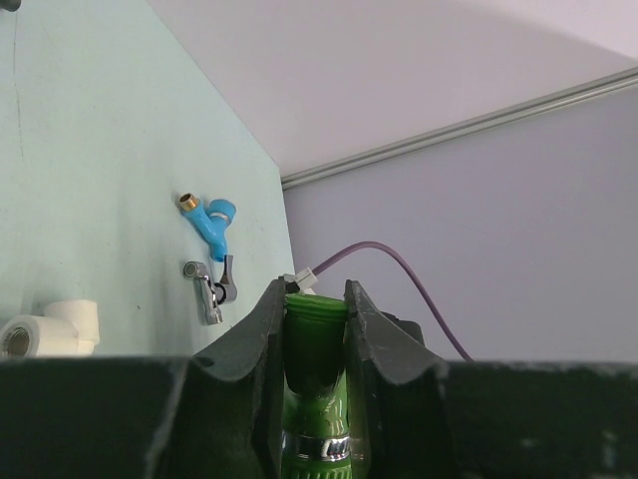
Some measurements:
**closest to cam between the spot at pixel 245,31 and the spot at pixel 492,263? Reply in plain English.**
Checking the spot at pixel 245,31 against the spot at pixel 492,263, the one with less depth is the spot at pixel 245,31.

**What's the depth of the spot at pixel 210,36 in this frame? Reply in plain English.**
The spot at pixel 210,36 sits 24.8 inches from the camera.

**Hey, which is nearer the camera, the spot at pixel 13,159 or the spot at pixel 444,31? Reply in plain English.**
Between the spot at pixel 13,159 and the spot at pixel 444,31, the lens is nearest to the spot at pixel 13,159.

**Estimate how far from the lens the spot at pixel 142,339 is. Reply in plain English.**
Measured from the camera, the spot at pixel 142,339 is 14.6 inches away.

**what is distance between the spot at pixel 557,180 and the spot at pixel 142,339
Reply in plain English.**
The spot at pixel 142,339 lies at a distance from the spot at pixel 557,180 of about 36.3 inches.

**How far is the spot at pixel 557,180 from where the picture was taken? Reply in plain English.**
Seen from the camera, the spot at pixel 557,180 lies at a depth of 35.3 inches.

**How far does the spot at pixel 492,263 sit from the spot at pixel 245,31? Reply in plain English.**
Measured in 3D, the distance from the spot at pixel 245,31 to the spot at pixel 492,263 is 27.3 inches.

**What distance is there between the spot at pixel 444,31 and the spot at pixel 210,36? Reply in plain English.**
Between the spot at pixel 444,31 and the spot at pixel 210,36, the distance is 16.3 inches.

